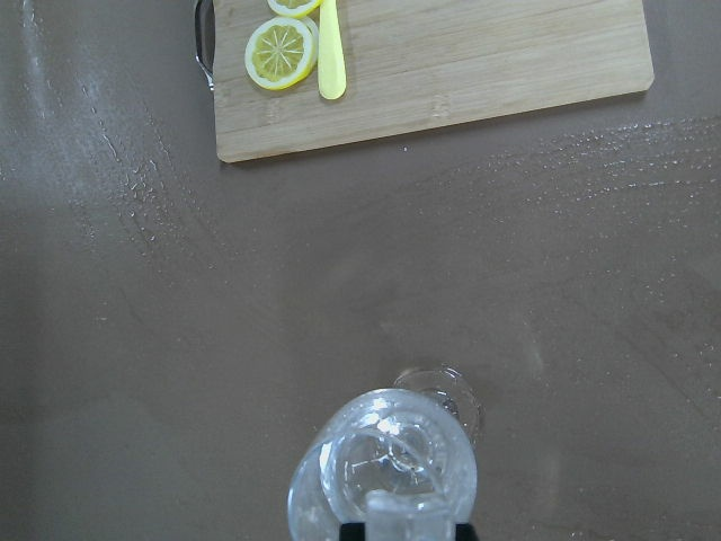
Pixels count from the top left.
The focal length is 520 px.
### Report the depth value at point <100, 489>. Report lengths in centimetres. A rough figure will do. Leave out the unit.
45

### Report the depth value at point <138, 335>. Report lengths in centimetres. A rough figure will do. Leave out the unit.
46

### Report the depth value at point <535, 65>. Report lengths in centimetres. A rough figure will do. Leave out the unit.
37

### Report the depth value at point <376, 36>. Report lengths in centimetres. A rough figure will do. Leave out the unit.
40

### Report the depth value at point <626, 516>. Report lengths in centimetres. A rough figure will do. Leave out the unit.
34

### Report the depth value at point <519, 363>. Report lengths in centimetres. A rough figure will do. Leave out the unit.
37

